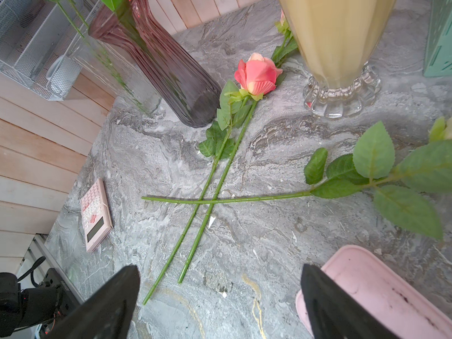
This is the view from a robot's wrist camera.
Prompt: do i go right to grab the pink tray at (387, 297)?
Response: Yes

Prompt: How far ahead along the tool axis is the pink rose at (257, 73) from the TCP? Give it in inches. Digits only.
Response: 10.1

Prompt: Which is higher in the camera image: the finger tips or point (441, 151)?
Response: Point (441, 151)

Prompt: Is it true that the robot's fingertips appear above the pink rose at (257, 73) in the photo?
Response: No

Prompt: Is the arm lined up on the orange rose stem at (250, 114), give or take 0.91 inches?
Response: No

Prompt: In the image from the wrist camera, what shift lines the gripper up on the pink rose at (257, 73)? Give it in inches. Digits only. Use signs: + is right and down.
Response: +2.1, -3.1

